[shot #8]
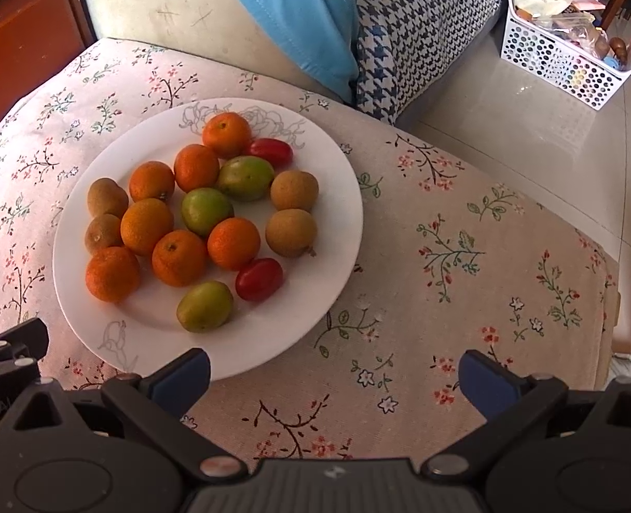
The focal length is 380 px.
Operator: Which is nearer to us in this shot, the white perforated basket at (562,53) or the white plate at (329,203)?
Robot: white plate
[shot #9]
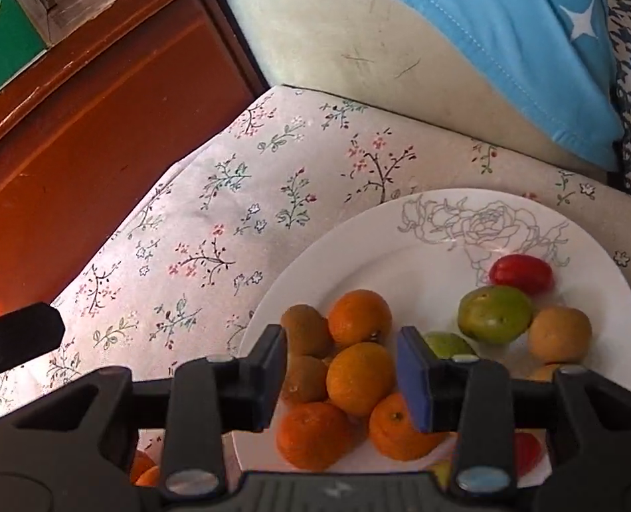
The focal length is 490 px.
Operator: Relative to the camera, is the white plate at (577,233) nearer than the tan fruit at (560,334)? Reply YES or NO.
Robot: NO
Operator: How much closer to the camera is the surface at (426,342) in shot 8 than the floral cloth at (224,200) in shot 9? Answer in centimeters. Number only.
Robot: 17.3
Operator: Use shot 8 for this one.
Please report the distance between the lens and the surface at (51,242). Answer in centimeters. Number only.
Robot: 23.4
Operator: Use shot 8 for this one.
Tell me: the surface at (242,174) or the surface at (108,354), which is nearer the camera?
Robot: surface at (108,354)
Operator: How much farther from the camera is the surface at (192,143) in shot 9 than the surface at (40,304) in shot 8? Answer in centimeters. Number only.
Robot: 22.7
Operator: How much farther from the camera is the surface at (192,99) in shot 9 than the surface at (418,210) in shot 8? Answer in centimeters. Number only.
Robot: 18.1
